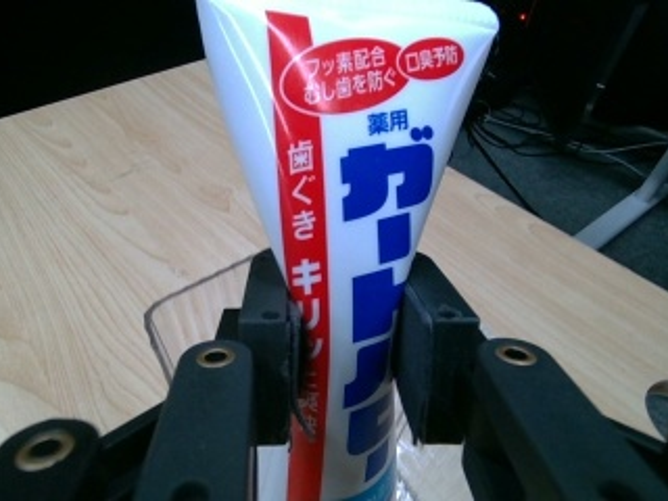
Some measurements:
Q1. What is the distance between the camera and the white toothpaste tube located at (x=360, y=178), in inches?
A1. 3.0

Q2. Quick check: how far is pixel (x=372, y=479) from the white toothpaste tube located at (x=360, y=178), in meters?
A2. 0.069

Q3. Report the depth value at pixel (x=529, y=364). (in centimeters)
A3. 6.9

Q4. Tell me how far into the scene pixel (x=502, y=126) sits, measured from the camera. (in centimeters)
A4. 169.7

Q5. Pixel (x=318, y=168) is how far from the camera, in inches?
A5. 2.9

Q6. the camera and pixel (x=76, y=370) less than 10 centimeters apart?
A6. No.

